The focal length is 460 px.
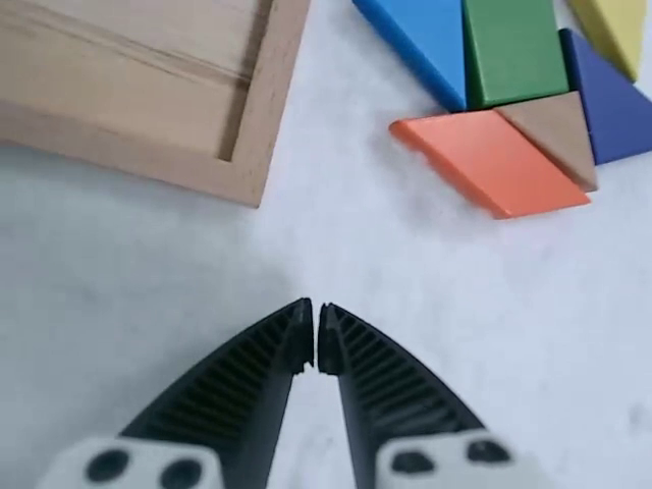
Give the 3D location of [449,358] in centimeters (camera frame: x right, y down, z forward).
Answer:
(3.5, 3.5, 14.0)

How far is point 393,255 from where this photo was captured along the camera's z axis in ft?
0.44

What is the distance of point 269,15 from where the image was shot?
0.11 metres

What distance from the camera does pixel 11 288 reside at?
0.11 meters

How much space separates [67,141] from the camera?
10.4cm

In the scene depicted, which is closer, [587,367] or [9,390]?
[9,390]

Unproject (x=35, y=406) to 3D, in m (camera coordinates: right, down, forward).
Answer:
(-0.074, 0.040, 0.112)

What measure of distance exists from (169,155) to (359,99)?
0.172ft

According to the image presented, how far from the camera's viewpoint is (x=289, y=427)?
5.06 inches

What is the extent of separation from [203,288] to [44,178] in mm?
45

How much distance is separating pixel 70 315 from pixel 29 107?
0.162ft

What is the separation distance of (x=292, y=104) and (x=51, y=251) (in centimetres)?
7.0

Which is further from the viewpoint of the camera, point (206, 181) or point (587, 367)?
point (587, 367)

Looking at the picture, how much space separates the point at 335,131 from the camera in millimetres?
126

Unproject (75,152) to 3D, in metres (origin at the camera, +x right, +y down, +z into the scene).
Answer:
(-0.059, -0.021, 0.105)

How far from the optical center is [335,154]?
126mm

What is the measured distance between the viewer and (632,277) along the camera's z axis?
6.17 inches

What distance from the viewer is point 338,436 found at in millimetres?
132

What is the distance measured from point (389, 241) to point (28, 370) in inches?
3.84
